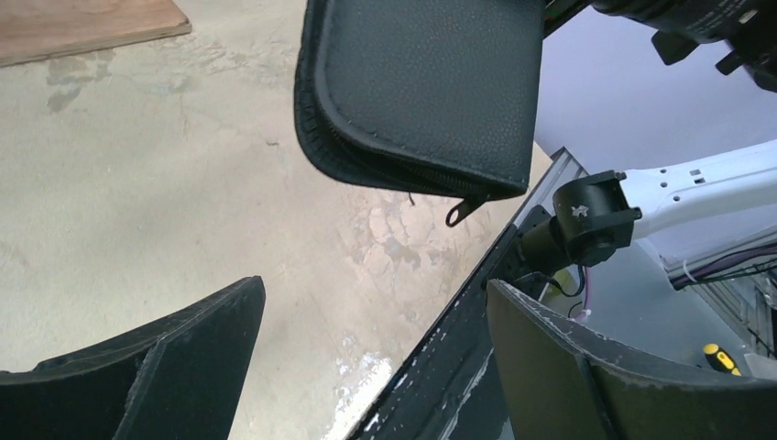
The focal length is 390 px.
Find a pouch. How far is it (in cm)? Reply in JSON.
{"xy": [416, 78], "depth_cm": 14.4}
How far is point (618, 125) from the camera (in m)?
0.653
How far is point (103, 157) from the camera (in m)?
0.325
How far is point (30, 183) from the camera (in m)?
0.291
